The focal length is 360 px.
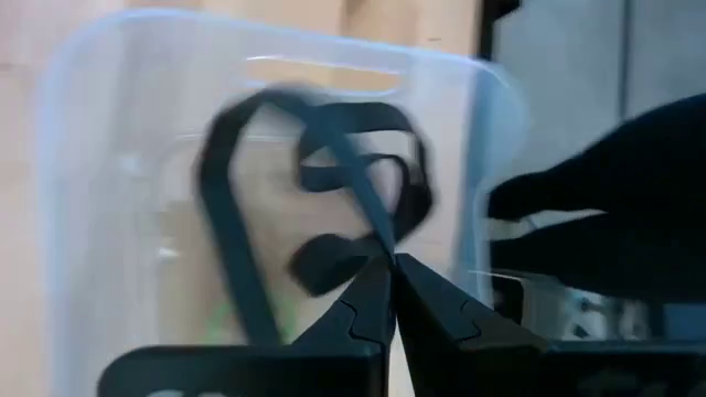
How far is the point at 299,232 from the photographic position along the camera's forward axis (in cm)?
16.2

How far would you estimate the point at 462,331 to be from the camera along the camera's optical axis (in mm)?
61

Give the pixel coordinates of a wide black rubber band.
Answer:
(330,184)

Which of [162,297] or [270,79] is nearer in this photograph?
[162,297]

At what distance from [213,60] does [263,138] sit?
0.04 metres

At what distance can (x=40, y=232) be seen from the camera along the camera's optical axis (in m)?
0.12

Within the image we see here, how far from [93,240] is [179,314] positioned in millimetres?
42

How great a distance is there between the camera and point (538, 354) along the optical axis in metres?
0.04

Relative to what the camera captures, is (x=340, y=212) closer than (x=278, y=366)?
No

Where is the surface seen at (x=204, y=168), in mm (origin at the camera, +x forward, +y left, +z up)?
(146, 62, 14)

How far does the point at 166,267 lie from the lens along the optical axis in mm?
139

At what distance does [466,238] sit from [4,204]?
0.20m

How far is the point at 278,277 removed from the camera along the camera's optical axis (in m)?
0.16

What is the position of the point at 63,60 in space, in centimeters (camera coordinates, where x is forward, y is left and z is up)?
(12.7, 10.5, 5.1)

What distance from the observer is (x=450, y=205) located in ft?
0.66

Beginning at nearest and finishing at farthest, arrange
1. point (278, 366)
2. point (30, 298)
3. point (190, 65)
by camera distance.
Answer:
point (278, 366) → point (30, 298) → point (190, 65)

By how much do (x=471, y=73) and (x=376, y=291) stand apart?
0.18 metres

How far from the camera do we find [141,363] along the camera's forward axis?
3.5 centimetres
